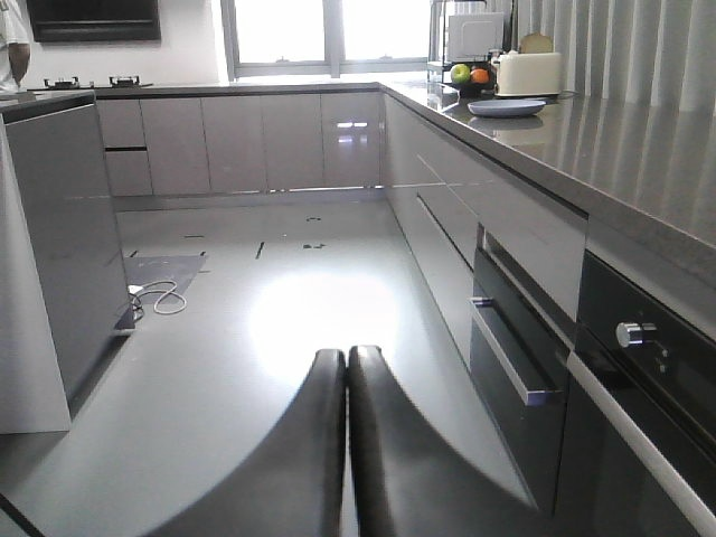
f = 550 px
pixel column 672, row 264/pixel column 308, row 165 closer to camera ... pixel column 672, row 264
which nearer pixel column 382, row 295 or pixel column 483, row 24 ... pixel column 382, row 295
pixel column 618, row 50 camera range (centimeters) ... 186
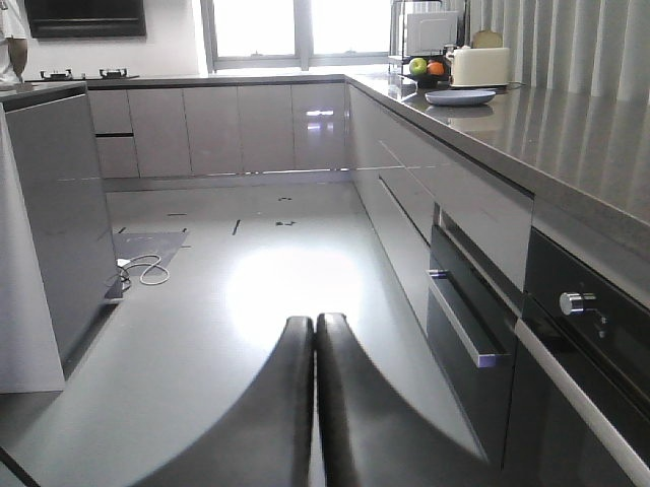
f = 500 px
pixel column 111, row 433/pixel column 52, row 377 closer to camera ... pixel column 111, row 433
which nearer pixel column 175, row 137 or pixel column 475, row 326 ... pixel column 475, row 326
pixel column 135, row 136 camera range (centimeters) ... 378
